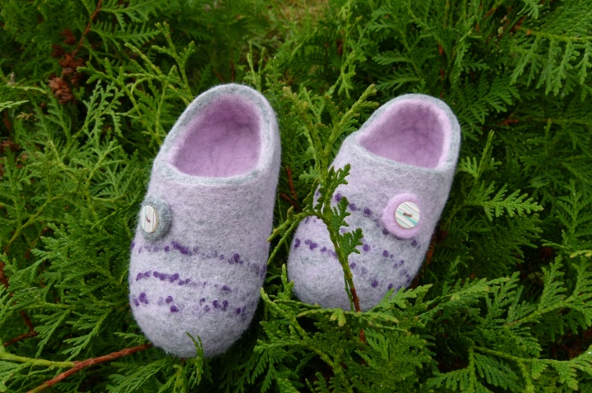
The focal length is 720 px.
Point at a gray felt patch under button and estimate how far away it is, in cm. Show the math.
Location: (154, 218)
Opposite edges: (154, 239), (155, 196)
Apparent size = √((155 - 154)² + (239 - 196)²) = 43 px
Real size ≈ 2.7 cm
Depth = focal length · real size / apparent size = 720 · 2.7 / 43 = 45.2 cm
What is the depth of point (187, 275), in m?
0.45
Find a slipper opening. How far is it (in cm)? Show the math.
Location: (220, 140)
Opposite edges: (179, 170), (256, 111)
Apparent size = √((256 - 179)² + (170 - 111)²) = 97 px
Real size ≈ 7.0 cm
Depth = focal length · real size / apparent size = 720 · 7.0 / 97 = 52.0 cm
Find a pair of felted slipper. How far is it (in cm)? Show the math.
Location: (238, 214)
Opposite edges: (131, 266), (457, 150)
Apparent size = √((457 - 131)² + (266 - 150)²) = 346 px
Real size ≈ 22.2 cm
Depth = focal length · real size / apparent size = 720 · 22.2 / 346 = 46.2 cm
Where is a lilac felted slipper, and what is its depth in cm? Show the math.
Location: (205, 223)
Opposite edges: (178, 353), (238, 85)
Apparent size = √((238 - 178)² + (353 - 85)²) = 275 px
Real size ≈ 17.3 cm
Depth = focal length · real size / apparent size = 720 · 17.3 / 275 = 45.3 cm
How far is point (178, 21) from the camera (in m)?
0.61
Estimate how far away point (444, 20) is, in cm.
52.4
